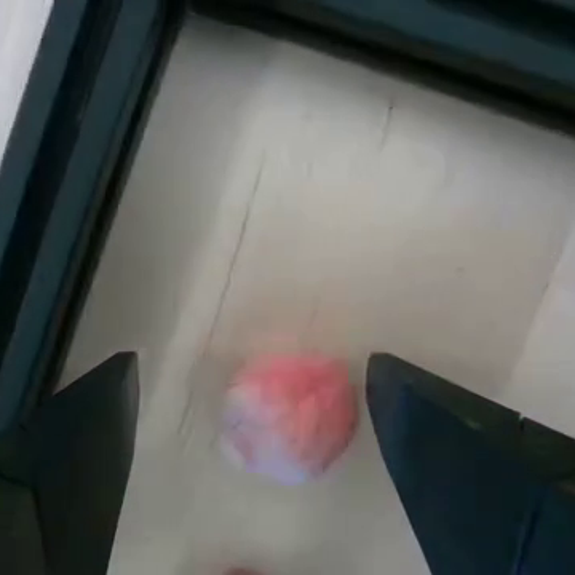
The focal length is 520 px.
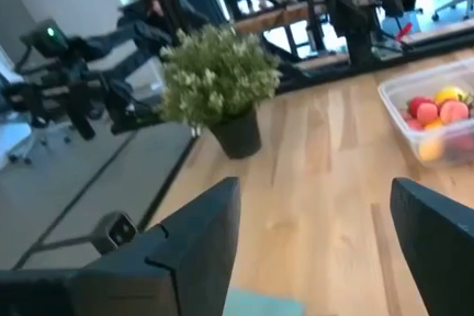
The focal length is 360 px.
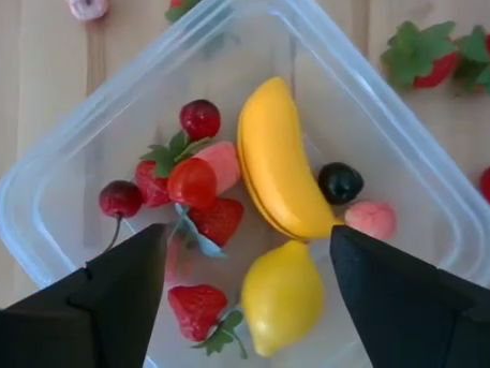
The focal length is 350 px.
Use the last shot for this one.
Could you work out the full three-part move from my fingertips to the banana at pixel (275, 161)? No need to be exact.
1 inch to the right / 0 inches up / 3 inches forward.
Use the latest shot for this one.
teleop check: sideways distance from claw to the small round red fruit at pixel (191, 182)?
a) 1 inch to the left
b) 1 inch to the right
a
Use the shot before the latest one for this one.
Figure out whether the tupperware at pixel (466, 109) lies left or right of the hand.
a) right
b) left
a
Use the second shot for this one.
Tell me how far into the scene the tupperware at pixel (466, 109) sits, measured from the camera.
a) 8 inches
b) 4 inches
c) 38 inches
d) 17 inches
d
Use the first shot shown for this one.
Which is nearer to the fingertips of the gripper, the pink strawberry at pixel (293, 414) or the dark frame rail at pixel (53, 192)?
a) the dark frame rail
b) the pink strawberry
b
